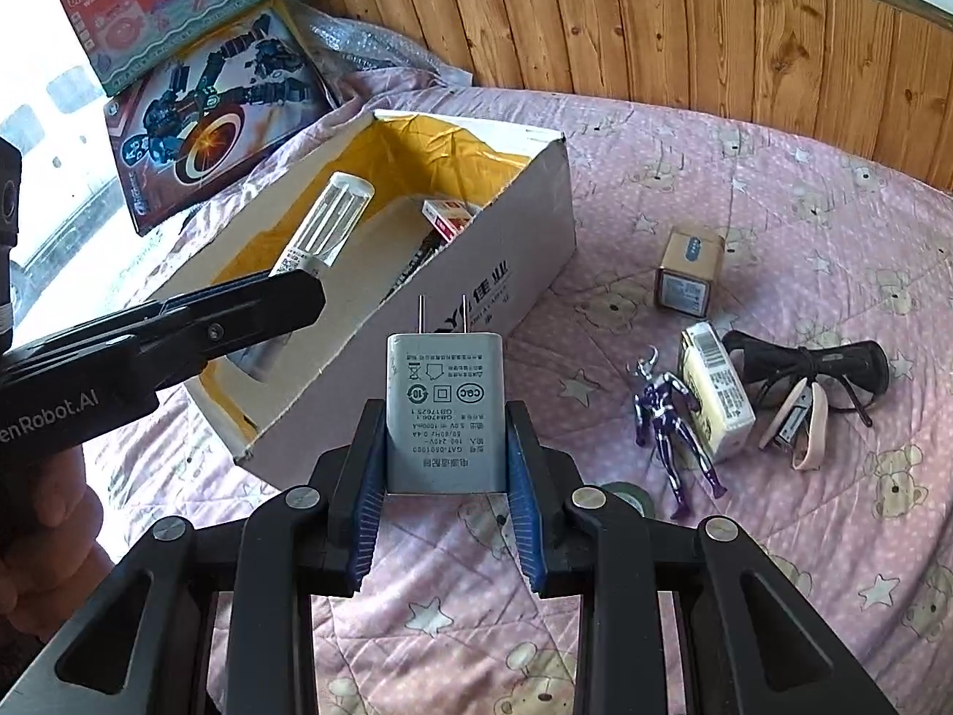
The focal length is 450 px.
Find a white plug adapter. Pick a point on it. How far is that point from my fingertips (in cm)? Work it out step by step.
Where the fingertips would meet: at (447, 421), depth: about 12.9 cm
White plug adapter: at (445, 411), depth: about 10.9 cm
Ahead = object depth - fingertip depth = 10.9 - 12.9 = -2.0 cm
Right of the fingertips: about -0.1 cm
Down from the fingertips: about -0.8 cm
Distance = sqrt(ahead^2 + right^2 + down^2) = sqrt((-2.0)^2 + (-0.1)^2 + (-0.8)^2) = 2.2 cm
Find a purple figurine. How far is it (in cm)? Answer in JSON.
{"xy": [667, 429], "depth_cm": 24.9}
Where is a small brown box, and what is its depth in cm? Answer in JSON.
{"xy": [689, 269], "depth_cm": 29.0}
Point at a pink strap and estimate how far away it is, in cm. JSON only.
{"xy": [802, 423], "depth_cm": 21.5}
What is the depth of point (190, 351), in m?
0.110
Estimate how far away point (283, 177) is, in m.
0.397
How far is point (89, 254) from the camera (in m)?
0.771
